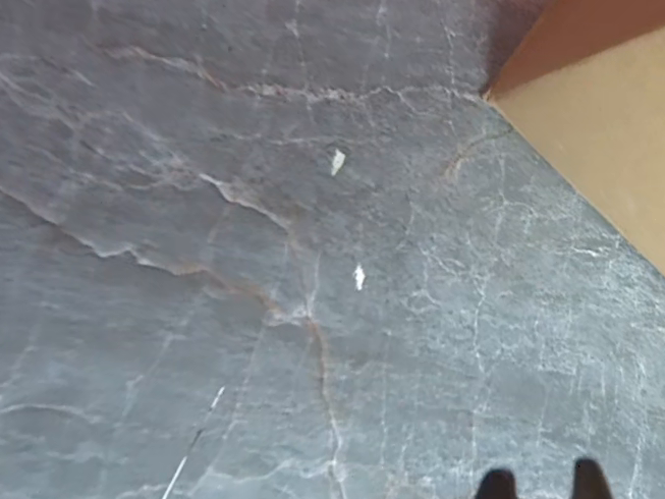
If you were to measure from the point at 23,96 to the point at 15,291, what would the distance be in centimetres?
4.0

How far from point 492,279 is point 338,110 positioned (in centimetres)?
6.3

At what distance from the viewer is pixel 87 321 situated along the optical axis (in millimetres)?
182

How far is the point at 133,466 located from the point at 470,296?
0.285 ft

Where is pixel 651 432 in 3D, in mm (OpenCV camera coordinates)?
(101, 56, 214)

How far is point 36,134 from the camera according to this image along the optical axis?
7.01 inches

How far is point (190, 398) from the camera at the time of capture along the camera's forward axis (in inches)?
7.35

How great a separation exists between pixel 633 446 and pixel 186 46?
170 millimetres

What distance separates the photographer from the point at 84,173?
180 mm

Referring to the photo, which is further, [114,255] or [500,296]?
[500,296]

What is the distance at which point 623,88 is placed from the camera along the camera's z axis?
143 mm

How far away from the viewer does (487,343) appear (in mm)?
202

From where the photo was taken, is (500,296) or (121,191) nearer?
(121,191)

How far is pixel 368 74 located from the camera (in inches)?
7.57

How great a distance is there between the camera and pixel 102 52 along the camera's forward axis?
0.590 ft

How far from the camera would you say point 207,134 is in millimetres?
185

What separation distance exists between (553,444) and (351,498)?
0.059 metres

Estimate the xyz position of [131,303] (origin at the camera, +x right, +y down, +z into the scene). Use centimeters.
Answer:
(-4.2, 1.0, 18.3)

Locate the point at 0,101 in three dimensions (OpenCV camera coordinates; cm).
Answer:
(-6.9, -3.2, 17.6)

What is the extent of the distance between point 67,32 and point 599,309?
6.27 inches
